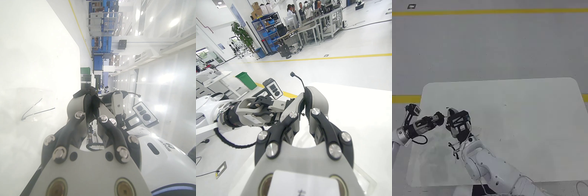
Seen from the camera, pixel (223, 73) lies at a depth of 7.9 feet.
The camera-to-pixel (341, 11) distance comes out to 9.5 feet.
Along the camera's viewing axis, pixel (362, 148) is 0.8 feet out.
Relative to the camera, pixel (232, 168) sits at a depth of 4.0 feet.
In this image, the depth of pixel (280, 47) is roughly 11.6 feet.
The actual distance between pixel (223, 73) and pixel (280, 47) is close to 7.6 feet.
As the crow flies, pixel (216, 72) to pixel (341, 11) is 16.0 feet.
